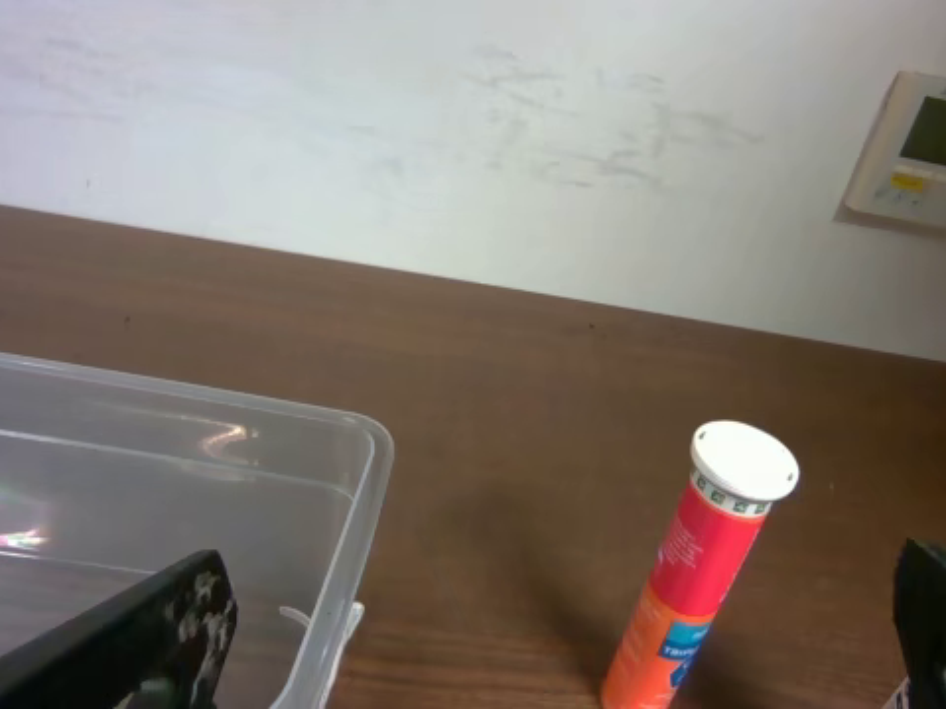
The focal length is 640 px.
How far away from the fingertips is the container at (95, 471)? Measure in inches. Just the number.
9.3
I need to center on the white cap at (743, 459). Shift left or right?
right
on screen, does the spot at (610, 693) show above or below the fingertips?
below
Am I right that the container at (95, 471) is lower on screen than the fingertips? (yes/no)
no
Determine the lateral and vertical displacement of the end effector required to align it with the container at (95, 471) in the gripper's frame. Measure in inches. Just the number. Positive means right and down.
-7.0, 3.0
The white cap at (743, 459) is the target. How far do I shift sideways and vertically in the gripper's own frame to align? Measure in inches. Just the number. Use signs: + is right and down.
2.5, 1.6
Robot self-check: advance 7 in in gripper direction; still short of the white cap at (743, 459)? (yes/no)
no
